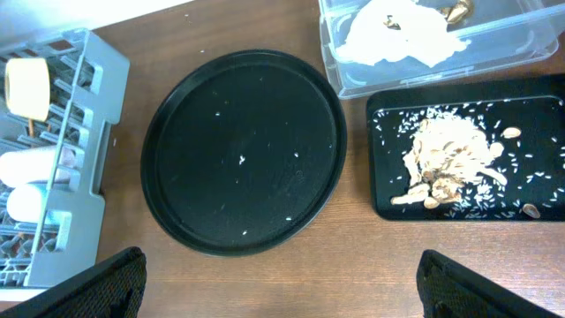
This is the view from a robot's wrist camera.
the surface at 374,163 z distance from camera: 0.422 meters.
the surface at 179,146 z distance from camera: 0.524 meters.
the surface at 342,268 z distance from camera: 0.394 meters.
